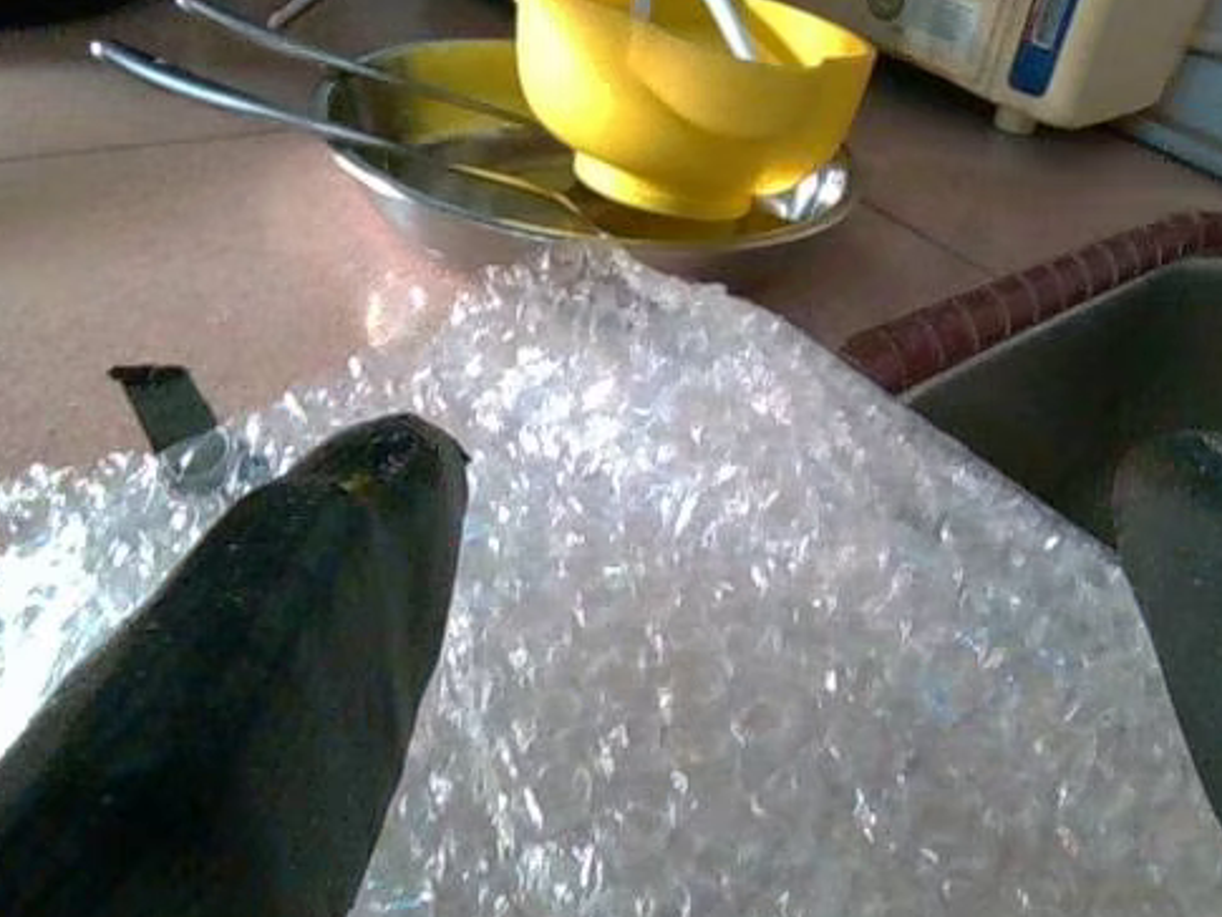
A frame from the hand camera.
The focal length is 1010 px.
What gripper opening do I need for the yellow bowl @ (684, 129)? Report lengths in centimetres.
9.5 cm
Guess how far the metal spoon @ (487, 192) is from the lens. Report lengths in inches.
12.1 in
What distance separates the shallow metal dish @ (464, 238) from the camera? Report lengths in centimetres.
26.4 cm
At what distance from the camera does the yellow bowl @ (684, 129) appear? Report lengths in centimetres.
26.7 cm
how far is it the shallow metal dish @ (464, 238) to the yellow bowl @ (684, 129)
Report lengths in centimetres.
6.4 cm
